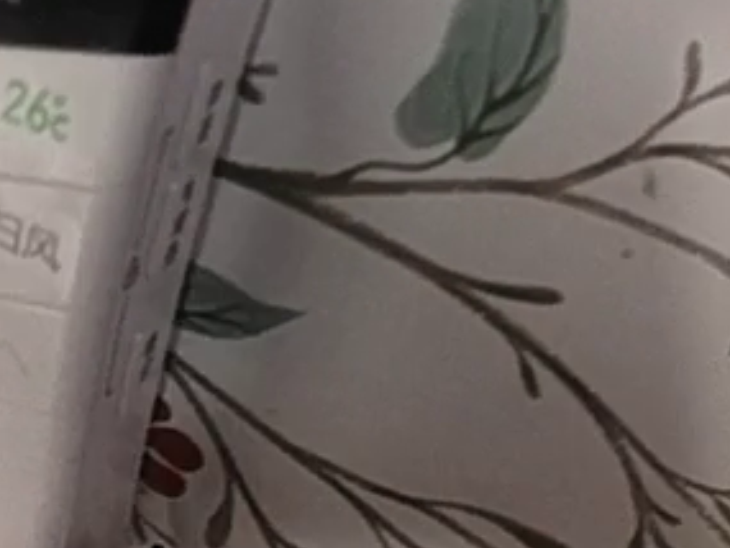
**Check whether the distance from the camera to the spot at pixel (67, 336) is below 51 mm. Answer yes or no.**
No

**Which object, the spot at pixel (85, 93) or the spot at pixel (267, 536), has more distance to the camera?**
spot at pixel (267, 536)

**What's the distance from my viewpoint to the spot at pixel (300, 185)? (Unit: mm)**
90

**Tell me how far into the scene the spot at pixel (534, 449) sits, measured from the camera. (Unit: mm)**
95

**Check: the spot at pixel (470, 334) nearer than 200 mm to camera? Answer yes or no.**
Yes

